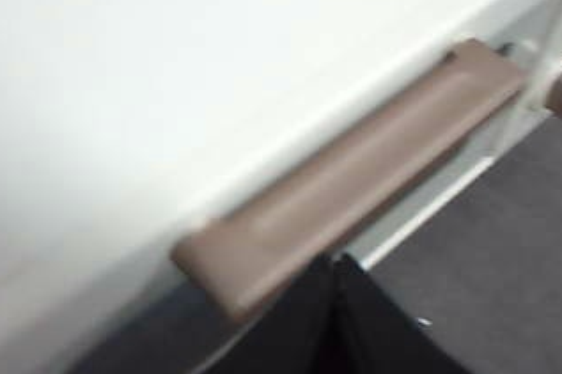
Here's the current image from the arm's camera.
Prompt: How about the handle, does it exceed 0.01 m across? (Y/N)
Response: Y.

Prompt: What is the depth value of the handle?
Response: 0.226 m.

